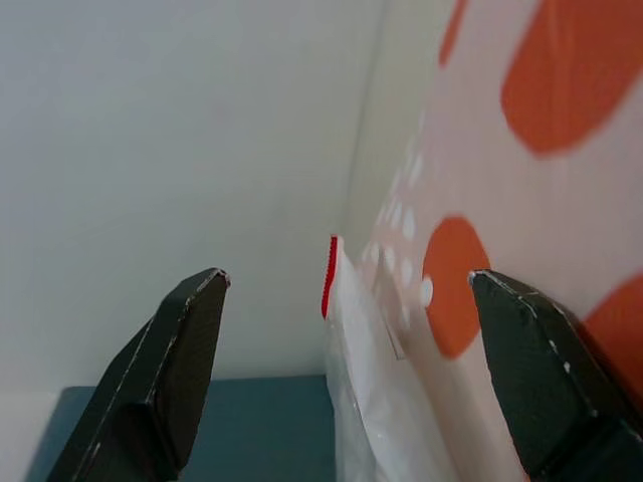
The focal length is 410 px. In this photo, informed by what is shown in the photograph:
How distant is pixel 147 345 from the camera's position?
75 mm

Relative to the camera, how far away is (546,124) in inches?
4.05

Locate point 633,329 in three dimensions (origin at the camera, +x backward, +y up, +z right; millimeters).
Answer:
(-74, -18, 58)

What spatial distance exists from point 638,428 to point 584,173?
0.180ft

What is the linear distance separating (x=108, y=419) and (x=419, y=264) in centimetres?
13.8

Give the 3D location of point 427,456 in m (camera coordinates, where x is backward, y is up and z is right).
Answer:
(-0.126, -0.069, 0.033)

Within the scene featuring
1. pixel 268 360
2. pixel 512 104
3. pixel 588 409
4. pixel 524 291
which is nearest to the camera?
pixel 588 409

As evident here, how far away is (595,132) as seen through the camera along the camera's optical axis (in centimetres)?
8.4

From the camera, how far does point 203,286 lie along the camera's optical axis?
0.302 ft

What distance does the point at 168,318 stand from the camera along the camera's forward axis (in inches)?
3.14

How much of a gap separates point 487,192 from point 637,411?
7.4cm

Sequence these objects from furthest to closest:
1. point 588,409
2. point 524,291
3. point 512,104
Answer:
point 512,104
point 524,291
point 588,409

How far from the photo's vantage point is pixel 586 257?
0.287 feet

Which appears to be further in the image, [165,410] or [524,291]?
[524,291]

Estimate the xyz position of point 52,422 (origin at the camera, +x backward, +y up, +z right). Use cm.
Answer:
(-78.4, -36.4, -52.6)

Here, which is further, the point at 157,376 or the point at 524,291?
the point at 524,291

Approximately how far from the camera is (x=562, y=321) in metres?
0.079

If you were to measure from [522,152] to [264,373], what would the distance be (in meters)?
0.837

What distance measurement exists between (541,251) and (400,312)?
101 mm

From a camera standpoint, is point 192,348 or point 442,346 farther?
point 442,346

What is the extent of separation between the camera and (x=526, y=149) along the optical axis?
0.112m

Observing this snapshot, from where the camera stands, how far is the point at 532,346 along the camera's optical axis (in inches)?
3.08
